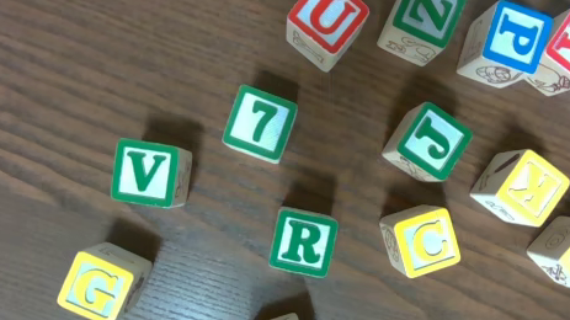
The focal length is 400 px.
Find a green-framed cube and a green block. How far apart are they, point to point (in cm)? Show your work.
Green-framed cube: at (264, 113), depth ~ 19.4 cm
Green block: at (152, 174), depth ~ 19.3 cm
Gap in the image plane ~ 6.1 cm
Depth gap = 19.4 - 19.3 = 0.1 cm
Straight-line distance = sqrt(gap in the image plane**2 + depth gap**2) = sqrt(6.1**2 + 0.1**2) = 6.1 cm
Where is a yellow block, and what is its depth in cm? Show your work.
Position in the image: (425, 234)
Edges: (418, 215), (436, 270)
Size in pixels = sqrt((436 - 418)**2 + (270 - 215)**2) = 58 px
Physical size ~ 3.0 cm
Distance from the camera = focal length * physical size / size in pixels = 400 * 3.0 / 58 = 20.7 cm
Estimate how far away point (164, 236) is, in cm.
22.5
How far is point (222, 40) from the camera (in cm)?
21.9
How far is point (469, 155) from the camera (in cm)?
23.1
